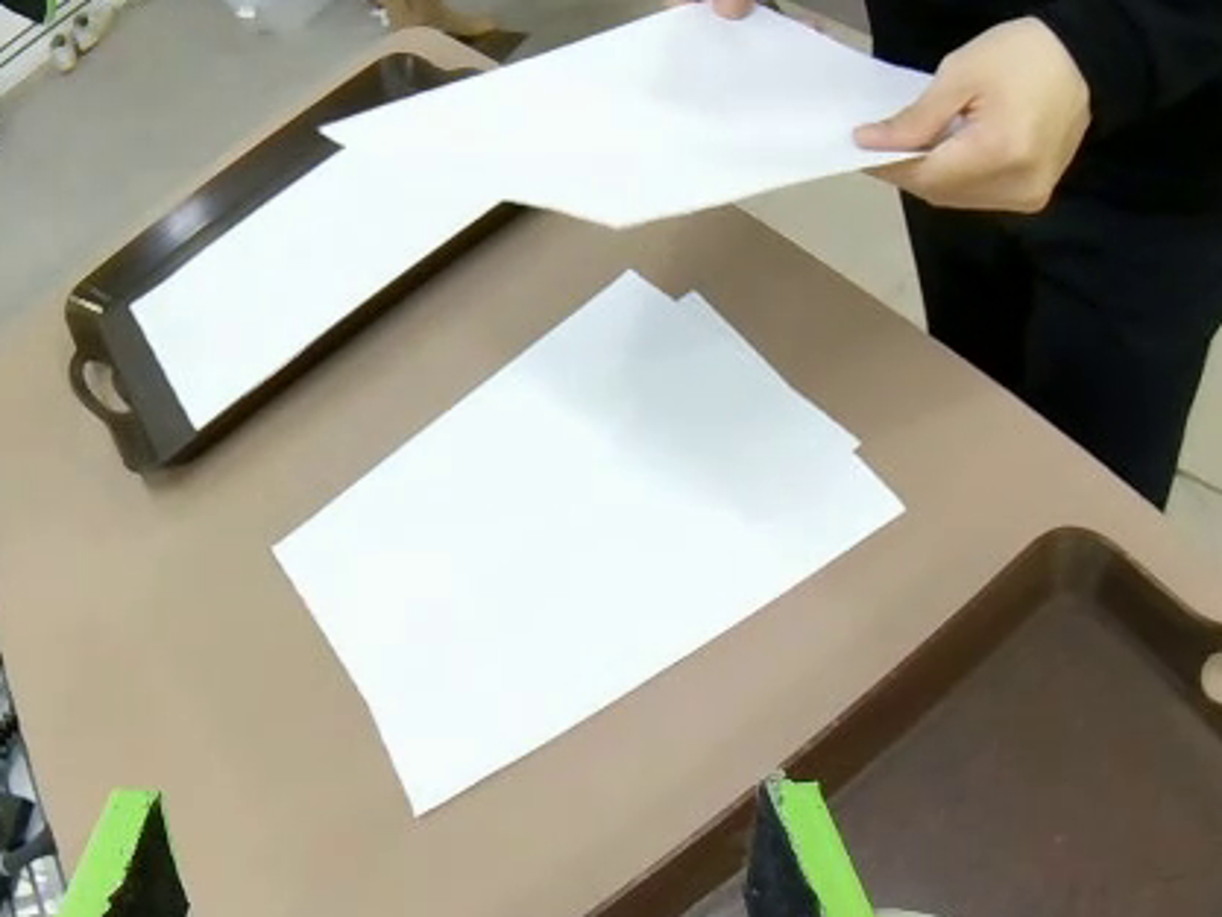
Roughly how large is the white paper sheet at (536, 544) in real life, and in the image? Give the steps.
Real span ≈ 29.5 cm
Edge pixels: (349, 670), (778, 384)
Span in pixels = √((778 − 349)² + (670 − 384)²) = 516 px
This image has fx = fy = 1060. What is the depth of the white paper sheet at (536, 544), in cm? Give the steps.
Distance from the camera = focal length × real span ÷ span in pixels = 1060 × 29.5 ÷ 516 = 60.6 cm
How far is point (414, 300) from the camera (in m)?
0.751
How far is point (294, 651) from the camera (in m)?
0.620
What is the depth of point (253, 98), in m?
3.056
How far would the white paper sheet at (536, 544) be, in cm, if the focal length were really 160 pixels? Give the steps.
Distance from the camera = focal length × real span ÷ span in pixels = 160 × 29.5 ÷ 516 = 9.1 cm
